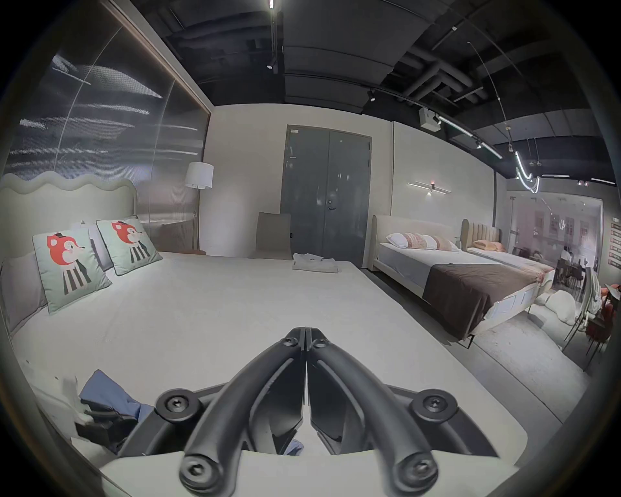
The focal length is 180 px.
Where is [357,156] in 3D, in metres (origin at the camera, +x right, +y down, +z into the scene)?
(0.791, -1.573, 2.796)

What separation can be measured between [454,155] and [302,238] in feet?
12.709

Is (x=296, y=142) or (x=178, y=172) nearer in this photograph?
(x=178, y=172)

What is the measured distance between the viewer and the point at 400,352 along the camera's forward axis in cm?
43.1

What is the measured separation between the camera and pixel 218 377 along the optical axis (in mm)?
306

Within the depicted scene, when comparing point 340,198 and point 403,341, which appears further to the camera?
point 340,198

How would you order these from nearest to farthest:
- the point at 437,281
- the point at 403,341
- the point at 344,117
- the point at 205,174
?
1. the point at 403,341
2. the point at 437,281
3. the point at 205,174
4. the point at 344,117

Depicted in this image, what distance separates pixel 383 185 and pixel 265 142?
211.6 centimetres

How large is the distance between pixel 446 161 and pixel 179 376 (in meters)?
4.685

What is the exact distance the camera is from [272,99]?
243.2cm

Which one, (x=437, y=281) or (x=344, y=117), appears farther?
(x=344, y=117)

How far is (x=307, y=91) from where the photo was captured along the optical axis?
2154 mm

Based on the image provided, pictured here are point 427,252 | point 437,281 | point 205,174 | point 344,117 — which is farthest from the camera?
point 344,117

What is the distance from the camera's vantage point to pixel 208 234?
2.691 m

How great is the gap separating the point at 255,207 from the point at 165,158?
152.9 centimetres

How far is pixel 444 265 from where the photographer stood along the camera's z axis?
59.02 inches

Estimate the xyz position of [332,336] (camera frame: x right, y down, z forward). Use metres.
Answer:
(0.065, 0.261, 0.512)

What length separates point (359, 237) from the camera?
121.16 inches

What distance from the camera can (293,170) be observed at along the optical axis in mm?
2731

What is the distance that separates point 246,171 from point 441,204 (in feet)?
12.199

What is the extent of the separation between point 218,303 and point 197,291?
0.528 ft

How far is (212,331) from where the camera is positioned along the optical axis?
46.4cm

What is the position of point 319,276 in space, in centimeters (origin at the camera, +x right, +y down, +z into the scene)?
(5.3, 15.4, 103.4)
